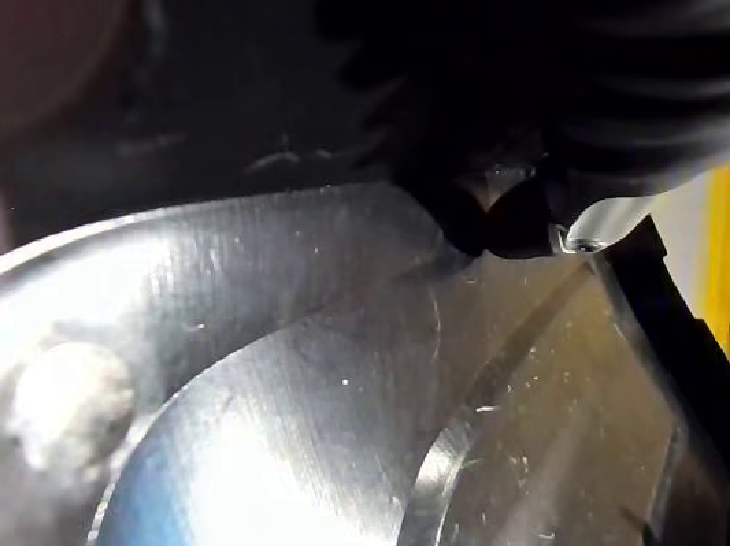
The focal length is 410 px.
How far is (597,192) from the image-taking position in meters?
0.090

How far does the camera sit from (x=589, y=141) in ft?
0.267

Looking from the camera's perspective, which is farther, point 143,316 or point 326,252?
point 326,252

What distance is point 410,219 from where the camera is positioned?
12.3cm

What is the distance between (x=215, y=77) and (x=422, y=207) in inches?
2.50

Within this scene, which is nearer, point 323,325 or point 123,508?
point 123,508

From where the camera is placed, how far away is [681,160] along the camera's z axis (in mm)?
77

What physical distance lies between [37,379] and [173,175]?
52mm

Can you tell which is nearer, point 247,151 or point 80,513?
point 80,513

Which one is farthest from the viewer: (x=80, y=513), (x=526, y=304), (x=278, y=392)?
(x=526, y=304)

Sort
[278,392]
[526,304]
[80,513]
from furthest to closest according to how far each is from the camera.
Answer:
[526,304]
[278,392]
[80,513]

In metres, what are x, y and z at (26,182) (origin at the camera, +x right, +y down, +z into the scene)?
(-0.063, -0.017, 0.079)

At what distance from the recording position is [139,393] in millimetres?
79

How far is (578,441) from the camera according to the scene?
0.137 meters

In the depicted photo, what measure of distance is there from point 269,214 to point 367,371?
0.160ft

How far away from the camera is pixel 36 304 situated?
0.077 meters

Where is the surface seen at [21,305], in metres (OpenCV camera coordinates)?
(-0.061, 0.006, 0.075)

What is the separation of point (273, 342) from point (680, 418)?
0.174 metres

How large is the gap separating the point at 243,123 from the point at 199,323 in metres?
0.048

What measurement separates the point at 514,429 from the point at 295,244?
0.084m

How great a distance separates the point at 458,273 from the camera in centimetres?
12.9

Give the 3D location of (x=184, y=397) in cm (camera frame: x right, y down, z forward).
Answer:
(-3.5, 2.4, 8.2)

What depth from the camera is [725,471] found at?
0.172 m
